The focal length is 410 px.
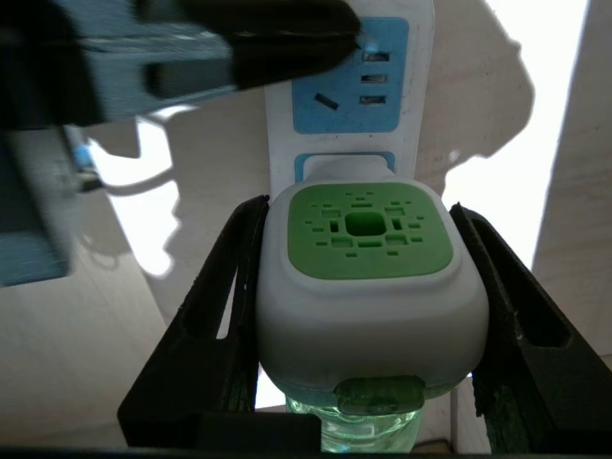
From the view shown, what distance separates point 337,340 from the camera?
2.92 inches

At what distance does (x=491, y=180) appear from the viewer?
0.562 ft

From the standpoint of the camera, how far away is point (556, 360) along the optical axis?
66 millimetres

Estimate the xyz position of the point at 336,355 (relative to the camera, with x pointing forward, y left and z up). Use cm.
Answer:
(7.5, -0.6, -2.3)

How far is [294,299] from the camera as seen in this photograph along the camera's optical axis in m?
0.077

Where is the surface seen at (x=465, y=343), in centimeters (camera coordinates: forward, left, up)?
(7.5, -3.0, -2.1)

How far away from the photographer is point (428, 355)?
7.5 cm

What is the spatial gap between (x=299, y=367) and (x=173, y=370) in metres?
0.022

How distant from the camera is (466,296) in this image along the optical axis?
0.076 metres

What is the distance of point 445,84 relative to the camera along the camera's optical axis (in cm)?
15.0

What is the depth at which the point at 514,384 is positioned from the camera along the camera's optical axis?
7.0cm

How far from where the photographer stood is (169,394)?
0.210ft

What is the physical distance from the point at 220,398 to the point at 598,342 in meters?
0.245

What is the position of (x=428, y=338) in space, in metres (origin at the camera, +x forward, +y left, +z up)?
(0.074, -0.022, -0.020)

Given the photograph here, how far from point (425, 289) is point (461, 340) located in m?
0.012
